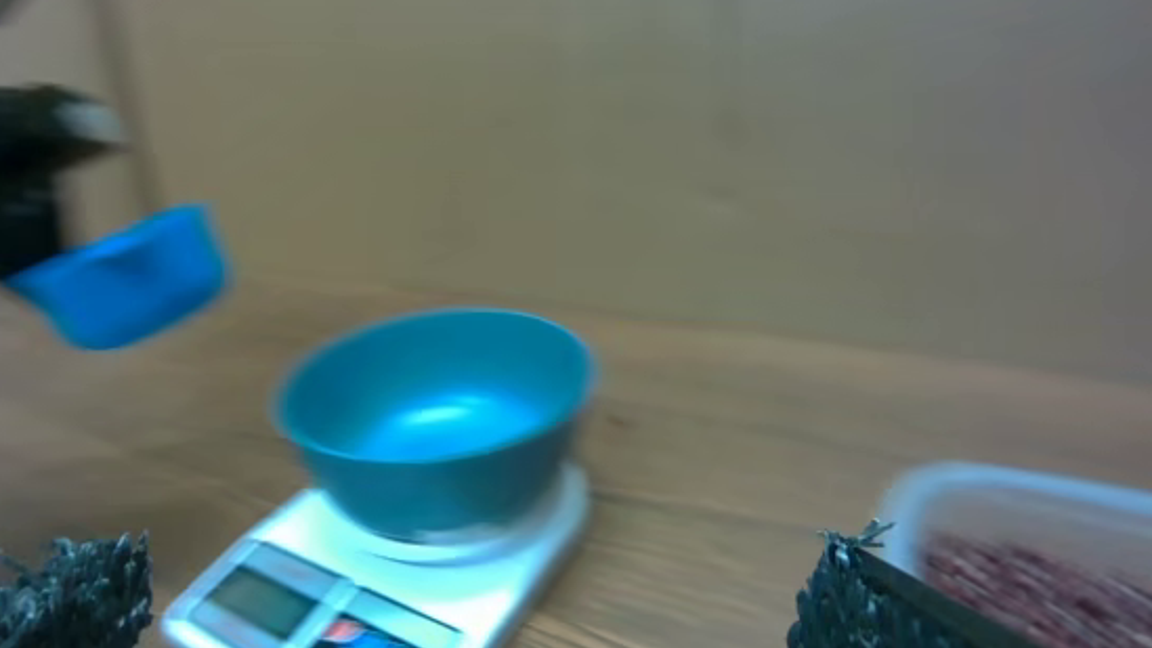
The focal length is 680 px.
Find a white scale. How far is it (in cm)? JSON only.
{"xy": [347, 619], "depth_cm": 31.8}
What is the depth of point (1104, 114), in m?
0.439
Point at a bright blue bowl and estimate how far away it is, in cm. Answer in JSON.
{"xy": [427, 412], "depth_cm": 43.5}
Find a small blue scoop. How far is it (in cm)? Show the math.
Location: (133, 284)
Edges: (104, 238), (146, 339)
Size in pixels = √((146 − 104)² + (339 − 238)²) = 109 px
Physical size ≈ 5.1 cm
Distance from the camera = focal length × physical size / size in pixels = 680 × 5.1 / 109 = 31.8 cm
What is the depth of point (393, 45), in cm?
70.0
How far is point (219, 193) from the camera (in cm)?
92.2
